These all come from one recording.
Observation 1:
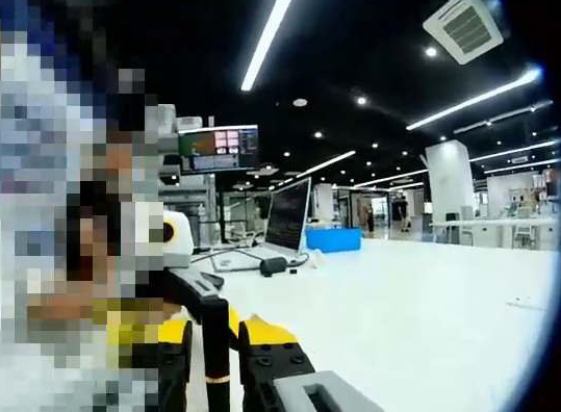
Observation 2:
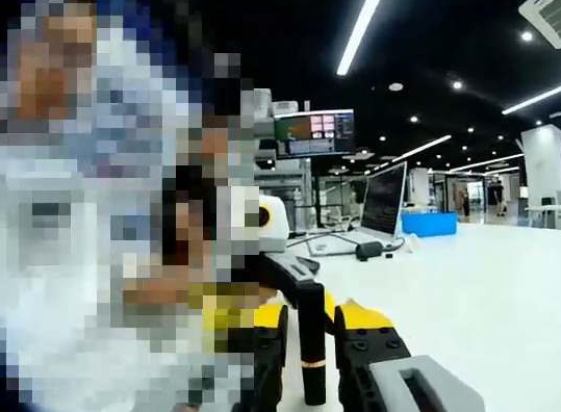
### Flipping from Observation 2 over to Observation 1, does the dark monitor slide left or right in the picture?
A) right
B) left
B

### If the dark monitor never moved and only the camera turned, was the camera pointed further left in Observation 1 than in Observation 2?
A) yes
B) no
B

